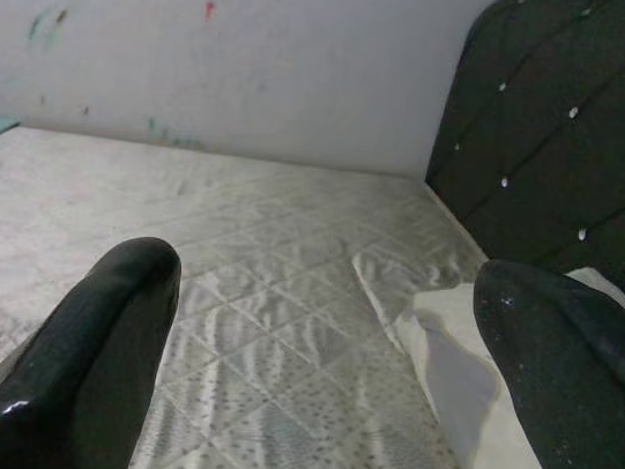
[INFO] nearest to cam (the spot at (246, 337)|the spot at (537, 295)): the spot at (537, 295)
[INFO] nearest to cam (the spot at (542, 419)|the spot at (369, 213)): the spot at (542, 419)
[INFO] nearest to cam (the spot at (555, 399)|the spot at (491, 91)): the spot at (555, 399)
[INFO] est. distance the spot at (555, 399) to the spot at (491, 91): 1176 mm
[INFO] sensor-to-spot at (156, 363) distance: 90 mm
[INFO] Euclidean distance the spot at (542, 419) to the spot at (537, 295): 21 mm
